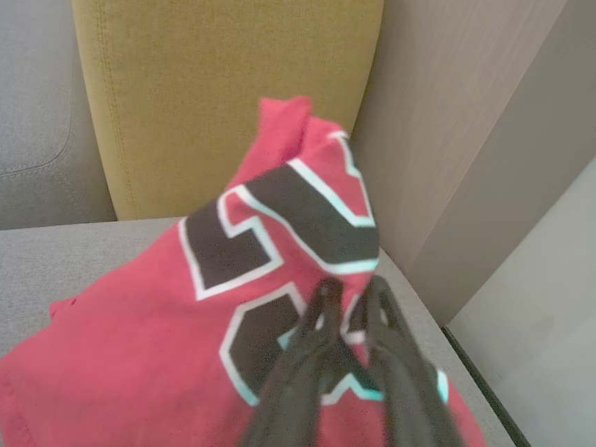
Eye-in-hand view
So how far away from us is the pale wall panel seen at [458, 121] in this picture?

Roughly 35.1 cm.

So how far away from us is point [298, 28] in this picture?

Roughly 36.0 cm.

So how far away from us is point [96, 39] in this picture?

Roughly 34.8 cm.

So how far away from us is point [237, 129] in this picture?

Roughly 40.9 cm.

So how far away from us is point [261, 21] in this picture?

Roughly 34.7 cm.

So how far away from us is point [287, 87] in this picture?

Roughly 39.5 cm.

